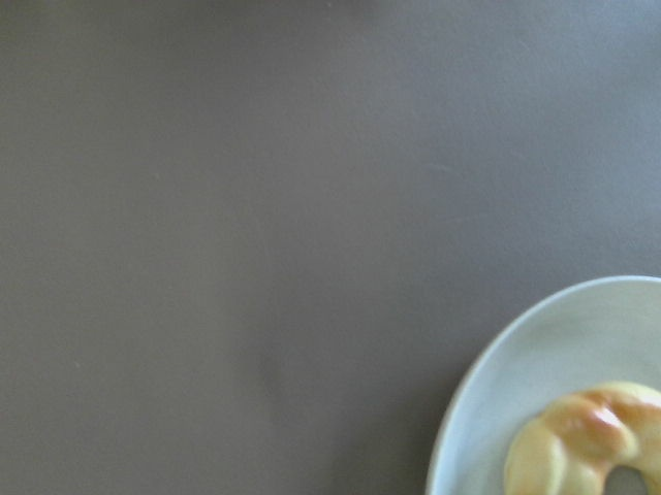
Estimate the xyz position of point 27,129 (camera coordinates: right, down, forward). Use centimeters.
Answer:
(-12.6, -5.0, 19.9)

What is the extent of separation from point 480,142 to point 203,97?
0.135m

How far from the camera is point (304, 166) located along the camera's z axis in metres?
0.220

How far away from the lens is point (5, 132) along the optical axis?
197 mm

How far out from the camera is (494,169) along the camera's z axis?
0.239 meters

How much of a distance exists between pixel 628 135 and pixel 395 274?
0.158m

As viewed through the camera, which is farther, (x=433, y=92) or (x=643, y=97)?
(x=643, y=97)

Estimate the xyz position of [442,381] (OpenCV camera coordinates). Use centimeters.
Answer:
(4.9, 5.7, 21.0)

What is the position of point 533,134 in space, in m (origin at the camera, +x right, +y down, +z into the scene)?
(0.104, -0.060, 0.248)

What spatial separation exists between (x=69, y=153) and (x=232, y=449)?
0.139 m

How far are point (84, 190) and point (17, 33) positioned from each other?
7.9 cm

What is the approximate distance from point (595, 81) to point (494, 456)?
205 mm

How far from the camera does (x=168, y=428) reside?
0.606 ft

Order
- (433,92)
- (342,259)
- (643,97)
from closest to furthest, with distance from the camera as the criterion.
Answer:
(342,259) → (433,92) → (643,97)

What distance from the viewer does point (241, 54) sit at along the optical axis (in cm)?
22.6

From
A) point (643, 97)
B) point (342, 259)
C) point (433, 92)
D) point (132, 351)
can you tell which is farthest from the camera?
point (643, 97)

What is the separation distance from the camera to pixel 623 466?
205mm

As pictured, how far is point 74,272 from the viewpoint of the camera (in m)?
0.190

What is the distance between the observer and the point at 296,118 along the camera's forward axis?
22.4cm

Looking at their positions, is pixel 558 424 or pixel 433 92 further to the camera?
pixel 433 92

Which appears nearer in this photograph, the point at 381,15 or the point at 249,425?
the point at 249,425

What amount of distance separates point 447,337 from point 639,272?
0.111 m

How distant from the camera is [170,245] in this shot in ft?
0.656
